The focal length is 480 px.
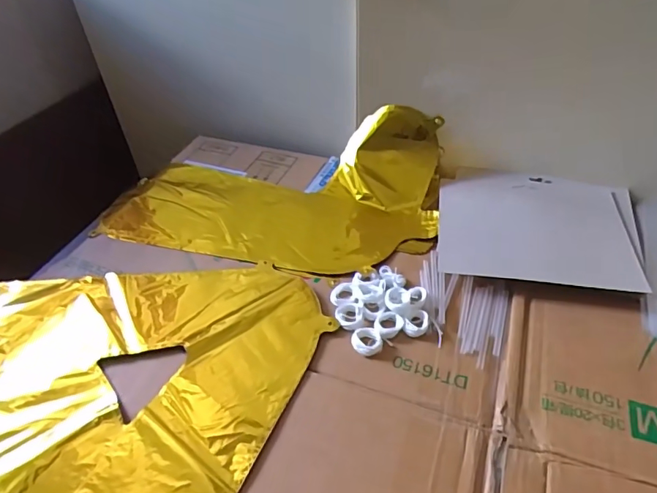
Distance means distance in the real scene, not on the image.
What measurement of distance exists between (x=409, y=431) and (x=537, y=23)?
0.635m

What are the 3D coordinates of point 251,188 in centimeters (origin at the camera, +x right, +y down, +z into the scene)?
(-10.0, -7.5, 61.5)

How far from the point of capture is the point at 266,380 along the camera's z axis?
1.310ft

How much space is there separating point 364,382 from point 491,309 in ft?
0.483

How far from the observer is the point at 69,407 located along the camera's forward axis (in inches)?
15.68

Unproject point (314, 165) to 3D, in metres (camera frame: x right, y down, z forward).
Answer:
(-0.020, -0.112, 0.658)

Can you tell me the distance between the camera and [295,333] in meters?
0.437

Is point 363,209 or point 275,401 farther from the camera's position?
point 363,209

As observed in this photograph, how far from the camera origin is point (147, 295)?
18.71 inches

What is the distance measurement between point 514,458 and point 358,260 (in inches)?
9.49

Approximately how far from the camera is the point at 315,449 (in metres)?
0.361

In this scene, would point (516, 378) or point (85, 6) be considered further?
point (85, 6)

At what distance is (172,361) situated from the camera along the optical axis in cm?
42.1

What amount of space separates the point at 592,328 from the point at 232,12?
764 mm

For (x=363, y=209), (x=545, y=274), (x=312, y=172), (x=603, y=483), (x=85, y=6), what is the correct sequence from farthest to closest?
(x=85, y=6)
(x=312, y=172)
(x=363, y=209)
(x=545, y=274)
(x=603, y=483)

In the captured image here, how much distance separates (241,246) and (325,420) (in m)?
0.231

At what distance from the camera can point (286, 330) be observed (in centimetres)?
43.7

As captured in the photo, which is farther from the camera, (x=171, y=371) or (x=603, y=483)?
(x=171, y=371)

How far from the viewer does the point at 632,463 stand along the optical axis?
0.347 metres

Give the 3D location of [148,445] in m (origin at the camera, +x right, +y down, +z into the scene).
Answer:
(-0.139, 0.153, 0.367)

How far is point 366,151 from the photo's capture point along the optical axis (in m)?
0.608

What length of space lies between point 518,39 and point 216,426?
2.250 feet

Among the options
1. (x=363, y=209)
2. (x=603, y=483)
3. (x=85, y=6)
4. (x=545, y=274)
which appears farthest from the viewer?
(x=85, y=6)
